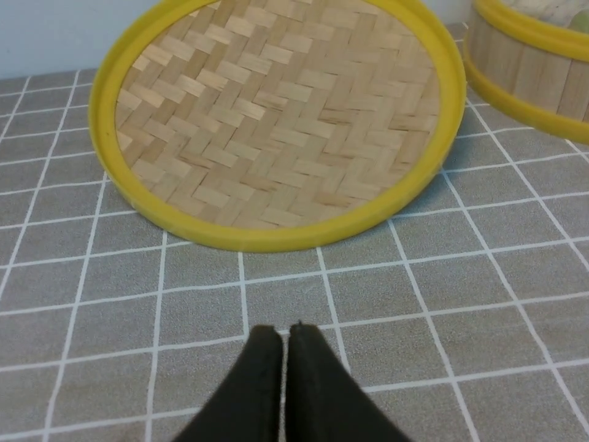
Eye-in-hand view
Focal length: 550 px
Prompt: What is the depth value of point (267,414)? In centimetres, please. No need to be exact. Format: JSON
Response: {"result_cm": 8}

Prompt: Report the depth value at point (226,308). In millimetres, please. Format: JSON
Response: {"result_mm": 300}

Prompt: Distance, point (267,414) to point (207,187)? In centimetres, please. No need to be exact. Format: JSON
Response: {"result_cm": 30}

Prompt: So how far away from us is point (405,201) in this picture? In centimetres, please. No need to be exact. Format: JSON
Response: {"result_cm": 34}

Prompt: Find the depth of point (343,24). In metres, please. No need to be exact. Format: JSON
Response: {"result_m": 0.44}

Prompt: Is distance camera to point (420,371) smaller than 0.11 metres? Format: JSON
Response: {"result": false}

